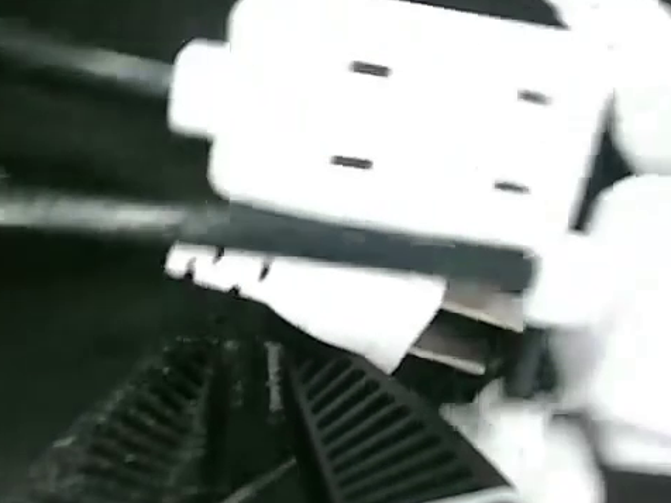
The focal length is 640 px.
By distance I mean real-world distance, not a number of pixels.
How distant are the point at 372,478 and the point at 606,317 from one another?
0.05 metres

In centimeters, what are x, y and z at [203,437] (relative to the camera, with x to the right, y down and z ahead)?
(-1.9, 2.7, 9.4)

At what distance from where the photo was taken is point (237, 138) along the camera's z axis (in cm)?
10.5

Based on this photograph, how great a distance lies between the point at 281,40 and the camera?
0.10 m

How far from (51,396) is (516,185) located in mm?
97

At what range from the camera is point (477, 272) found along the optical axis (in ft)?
0.36

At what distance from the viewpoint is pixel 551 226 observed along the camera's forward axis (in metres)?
0.11

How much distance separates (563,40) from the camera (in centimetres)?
10.0

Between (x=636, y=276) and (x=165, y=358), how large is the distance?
0.269 feet

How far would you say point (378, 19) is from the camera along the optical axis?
9.9 centimetres

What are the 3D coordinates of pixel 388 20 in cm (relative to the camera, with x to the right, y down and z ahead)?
(0.8, -3.6, 9.9)

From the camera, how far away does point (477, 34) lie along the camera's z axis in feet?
0.33

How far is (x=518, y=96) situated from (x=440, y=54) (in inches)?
0.55

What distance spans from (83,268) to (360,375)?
54mm

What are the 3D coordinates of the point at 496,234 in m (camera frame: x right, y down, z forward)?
(0.027, -0.003, 0.110)

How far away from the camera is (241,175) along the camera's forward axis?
106mm

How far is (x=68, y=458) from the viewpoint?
8.7cm
